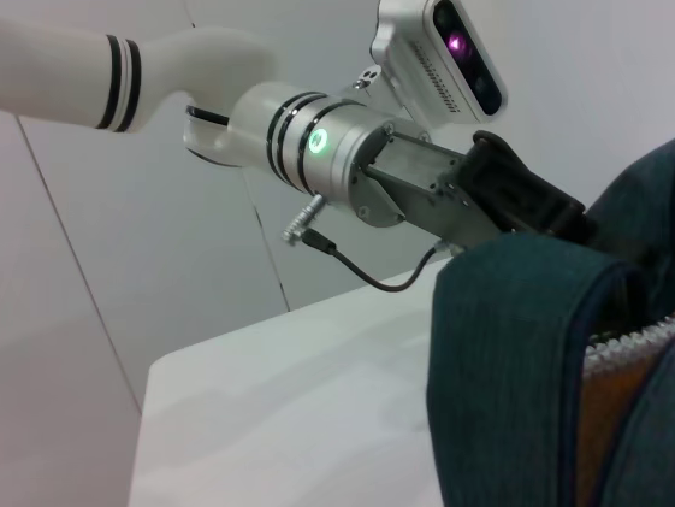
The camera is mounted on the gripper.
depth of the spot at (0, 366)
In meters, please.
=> From the lens, the spot at (0, 366) is about 1.550 meters away.
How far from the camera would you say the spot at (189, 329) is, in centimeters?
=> Looking through the camera, the spot at (189, 329) is about 155.5 centimeters away.
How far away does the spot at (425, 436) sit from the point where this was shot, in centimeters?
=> From the viewpoint of this photo, the spot at (425, 436) is 46.5 centimeters away.
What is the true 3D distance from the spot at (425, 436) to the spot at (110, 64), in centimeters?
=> The segment joining the spot at (425, 436) and the spot at (110, 64) has a length of 30.0 centimeters.
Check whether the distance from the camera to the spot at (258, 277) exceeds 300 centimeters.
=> no
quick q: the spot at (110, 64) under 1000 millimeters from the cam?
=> yes
